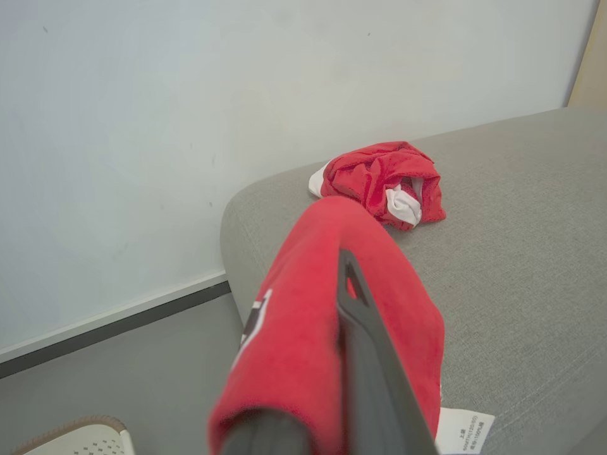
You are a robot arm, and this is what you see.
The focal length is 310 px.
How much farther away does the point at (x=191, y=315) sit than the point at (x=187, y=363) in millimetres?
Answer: 99 millimeters.
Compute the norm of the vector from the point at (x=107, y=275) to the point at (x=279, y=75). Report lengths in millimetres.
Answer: 541 millimeters.
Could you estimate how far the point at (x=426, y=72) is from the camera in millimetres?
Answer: 713 millimeters.
